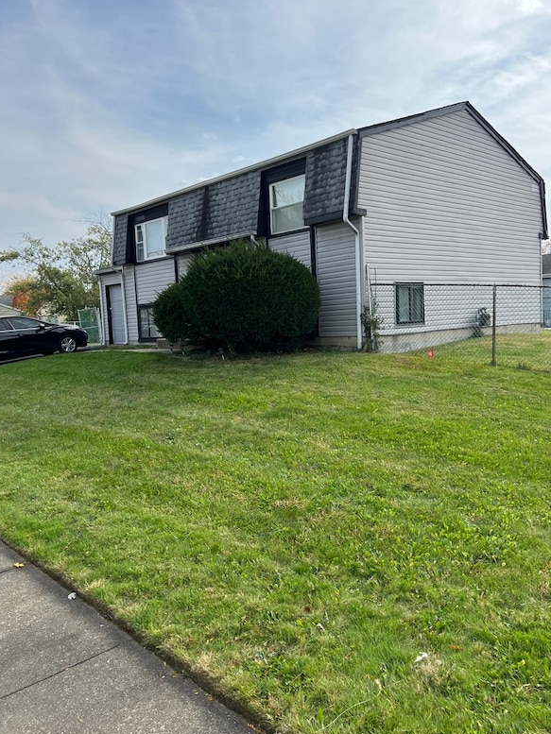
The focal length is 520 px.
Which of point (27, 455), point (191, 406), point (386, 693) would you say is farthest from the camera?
point (191, 406)

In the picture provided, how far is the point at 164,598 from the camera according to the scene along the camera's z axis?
2.81 m

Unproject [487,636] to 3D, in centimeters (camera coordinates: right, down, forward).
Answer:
(95, 121, 233)

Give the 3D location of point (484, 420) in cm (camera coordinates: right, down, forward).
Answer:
(234, 60, 578)

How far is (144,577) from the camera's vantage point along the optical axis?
3039mm

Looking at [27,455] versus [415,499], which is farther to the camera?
[27,455]

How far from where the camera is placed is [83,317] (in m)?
29.6

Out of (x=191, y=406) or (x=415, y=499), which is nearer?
(x=415, y=499)

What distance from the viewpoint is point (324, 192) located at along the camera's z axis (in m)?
11.9

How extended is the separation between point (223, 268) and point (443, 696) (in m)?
9.19

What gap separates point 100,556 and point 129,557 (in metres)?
0.20

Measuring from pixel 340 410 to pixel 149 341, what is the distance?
43.2 feet

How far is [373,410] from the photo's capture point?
6.30m

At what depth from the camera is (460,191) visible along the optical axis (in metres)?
14.3

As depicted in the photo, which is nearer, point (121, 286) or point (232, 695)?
point (232, 695)

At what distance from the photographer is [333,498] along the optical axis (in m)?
3.94

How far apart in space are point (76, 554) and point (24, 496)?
143 cm

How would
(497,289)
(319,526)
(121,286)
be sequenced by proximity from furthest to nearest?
(121,286), (497,289), (319,526)

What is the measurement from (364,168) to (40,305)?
3022cm

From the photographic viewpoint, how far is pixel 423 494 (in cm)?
395

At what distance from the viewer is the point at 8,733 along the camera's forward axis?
6.70 ft

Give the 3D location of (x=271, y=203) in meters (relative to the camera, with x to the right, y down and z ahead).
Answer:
(-0.10, -4.34, 13.69)

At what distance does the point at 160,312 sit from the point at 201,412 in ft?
19.5
